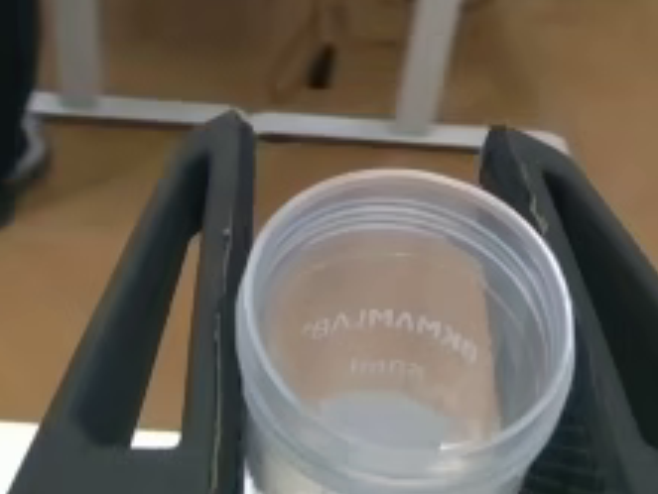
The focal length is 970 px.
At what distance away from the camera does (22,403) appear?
1266 millimetres

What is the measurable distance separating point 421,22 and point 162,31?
25.55 inches

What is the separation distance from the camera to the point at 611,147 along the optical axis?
1.854 meters

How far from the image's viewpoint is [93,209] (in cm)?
155.8

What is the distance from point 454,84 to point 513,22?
32.3cm

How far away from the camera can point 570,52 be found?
82.91 inches

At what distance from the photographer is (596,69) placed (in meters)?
2.065

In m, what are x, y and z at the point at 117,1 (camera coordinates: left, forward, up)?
(0.458, 2.055, 0.532)

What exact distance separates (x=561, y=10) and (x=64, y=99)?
3.888 ft

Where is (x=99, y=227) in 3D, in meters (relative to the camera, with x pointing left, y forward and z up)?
(0.366, 1.530, 0.032)

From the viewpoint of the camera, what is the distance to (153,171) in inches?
64.74

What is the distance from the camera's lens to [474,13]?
7.170ft

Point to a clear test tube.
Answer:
(406, 370)

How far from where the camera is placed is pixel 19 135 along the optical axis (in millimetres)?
1433
